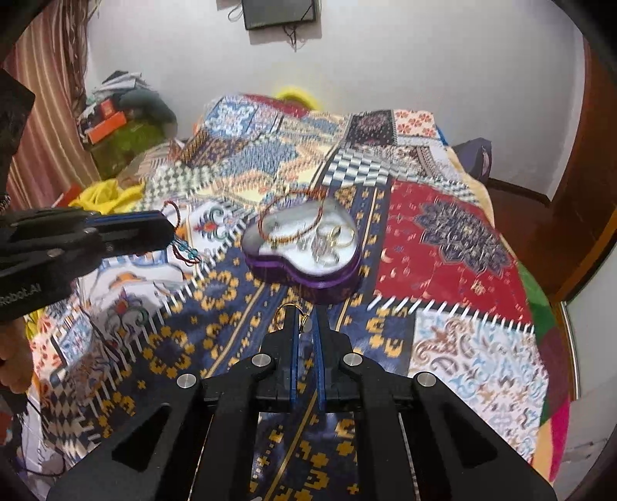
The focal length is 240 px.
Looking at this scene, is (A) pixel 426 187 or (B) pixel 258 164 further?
(B) pixel 258 164

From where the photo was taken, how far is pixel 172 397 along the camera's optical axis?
5.6cm

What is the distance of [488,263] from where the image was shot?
0.173 metres

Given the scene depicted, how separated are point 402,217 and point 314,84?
129.8 cm

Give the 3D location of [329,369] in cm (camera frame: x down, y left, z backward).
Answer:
(3.9, -1.0, -7.5)

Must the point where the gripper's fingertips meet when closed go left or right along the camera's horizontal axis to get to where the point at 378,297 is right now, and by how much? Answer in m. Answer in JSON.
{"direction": "right", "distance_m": 0.058}

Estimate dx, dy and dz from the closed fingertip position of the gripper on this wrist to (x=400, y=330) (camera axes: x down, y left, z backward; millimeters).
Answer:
(14, -66, -15)

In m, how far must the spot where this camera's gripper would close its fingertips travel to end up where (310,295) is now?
0.044

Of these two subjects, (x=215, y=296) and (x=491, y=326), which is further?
(x=215, y=296)

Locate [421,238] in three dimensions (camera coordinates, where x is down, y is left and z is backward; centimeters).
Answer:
(-1.6, -11.6, -20.7)

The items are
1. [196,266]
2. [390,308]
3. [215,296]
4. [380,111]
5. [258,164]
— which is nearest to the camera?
[390,308]

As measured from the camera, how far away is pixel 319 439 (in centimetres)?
10.5

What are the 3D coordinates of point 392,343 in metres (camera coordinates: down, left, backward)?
(0.057, -0.060, -0.139)

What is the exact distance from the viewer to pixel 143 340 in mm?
150

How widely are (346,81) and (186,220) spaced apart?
1.302m

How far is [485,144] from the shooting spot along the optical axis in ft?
3.013

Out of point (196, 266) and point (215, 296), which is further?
point (196, 266)

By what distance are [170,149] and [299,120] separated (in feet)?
2.242

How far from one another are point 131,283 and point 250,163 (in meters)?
0.257

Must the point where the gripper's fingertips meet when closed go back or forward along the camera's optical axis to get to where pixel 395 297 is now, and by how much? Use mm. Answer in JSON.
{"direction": "forward", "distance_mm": 37}

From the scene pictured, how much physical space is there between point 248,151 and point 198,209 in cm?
17.8

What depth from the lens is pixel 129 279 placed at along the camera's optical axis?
0.590 ft

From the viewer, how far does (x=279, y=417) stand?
11.8 centimetres

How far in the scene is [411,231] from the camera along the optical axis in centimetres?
21.6

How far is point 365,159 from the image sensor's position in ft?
1.102

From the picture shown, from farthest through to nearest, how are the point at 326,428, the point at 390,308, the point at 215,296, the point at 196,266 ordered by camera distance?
the point at 196,266 → the point at 215,296 → the point at 390,308 → the point at 326,428

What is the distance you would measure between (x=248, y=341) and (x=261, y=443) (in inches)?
3.00
